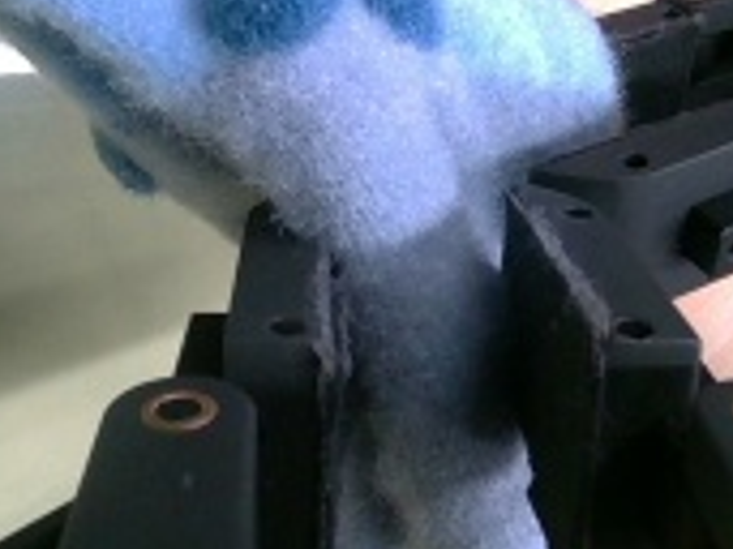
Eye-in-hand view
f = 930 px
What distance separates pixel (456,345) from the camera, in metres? It's roughly 0.086 metres from the lens.
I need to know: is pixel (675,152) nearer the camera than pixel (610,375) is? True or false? false
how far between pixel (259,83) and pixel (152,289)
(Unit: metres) Just about 0.132 metres.
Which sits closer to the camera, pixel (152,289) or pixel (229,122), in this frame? Pixel (229,122) sits closer.
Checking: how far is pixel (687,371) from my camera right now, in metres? It's 0.065 metres away.
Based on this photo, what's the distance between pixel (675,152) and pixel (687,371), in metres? The distance is about 0.053 metres.
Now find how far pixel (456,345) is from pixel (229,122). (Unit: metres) Roughly 0.029 metres.
